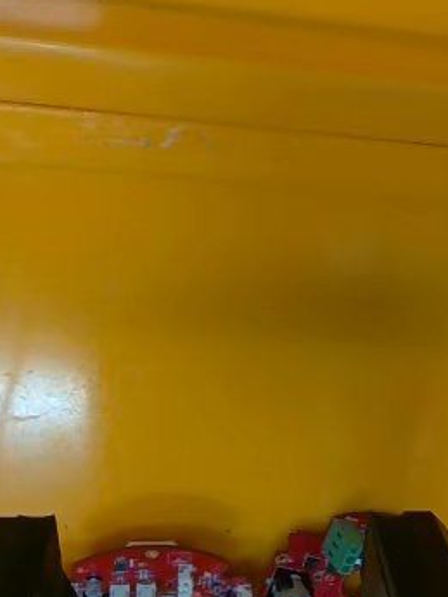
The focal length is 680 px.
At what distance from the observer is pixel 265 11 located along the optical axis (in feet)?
0.669

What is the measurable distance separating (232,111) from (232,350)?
125 mm

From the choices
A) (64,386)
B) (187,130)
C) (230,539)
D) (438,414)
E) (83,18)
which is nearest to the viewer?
(187,130)

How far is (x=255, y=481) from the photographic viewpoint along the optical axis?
297 millimetres

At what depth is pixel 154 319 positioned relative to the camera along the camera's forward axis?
25.4cm

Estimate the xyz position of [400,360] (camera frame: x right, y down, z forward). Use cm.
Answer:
(7.0, 2.4, 27.4)

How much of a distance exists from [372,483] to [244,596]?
0.073 meters

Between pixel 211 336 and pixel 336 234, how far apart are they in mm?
60

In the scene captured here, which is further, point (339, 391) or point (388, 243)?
point (339, 391)

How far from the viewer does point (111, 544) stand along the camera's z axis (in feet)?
1.000

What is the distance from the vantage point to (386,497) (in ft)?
1.016

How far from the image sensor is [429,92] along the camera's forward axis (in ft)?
0.518

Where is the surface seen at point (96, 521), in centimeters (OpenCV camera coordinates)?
(-5.4, 9.3, 29.8)

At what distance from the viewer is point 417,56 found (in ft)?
0.634

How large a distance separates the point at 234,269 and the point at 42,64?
0.116 m

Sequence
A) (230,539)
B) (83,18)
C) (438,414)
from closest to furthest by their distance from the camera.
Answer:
1. (83,18)
2. (438,414)
3. (230,539)

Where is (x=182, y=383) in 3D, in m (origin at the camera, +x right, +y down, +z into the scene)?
(-0.016, 0.032, 0.269)

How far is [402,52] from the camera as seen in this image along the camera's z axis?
194mm

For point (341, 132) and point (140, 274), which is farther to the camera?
point (140, 274)

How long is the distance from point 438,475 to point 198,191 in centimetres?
16.9

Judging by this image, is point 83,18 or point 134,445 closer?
point 83,18

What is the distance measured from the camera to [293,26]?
8.13 inches

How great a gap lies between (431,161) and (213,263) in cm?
9.8
